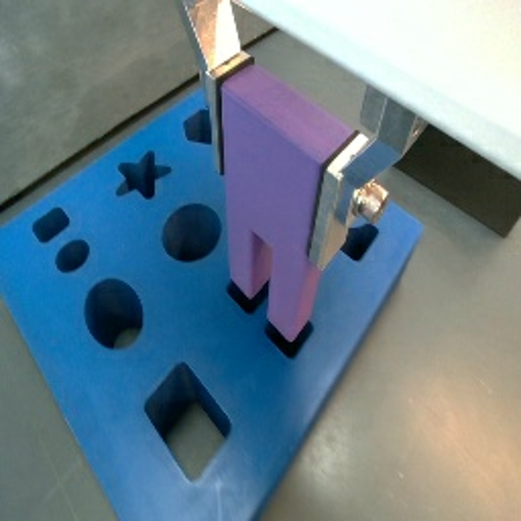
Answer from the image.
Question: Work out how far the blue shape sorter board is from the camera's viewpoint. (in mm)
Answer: 209

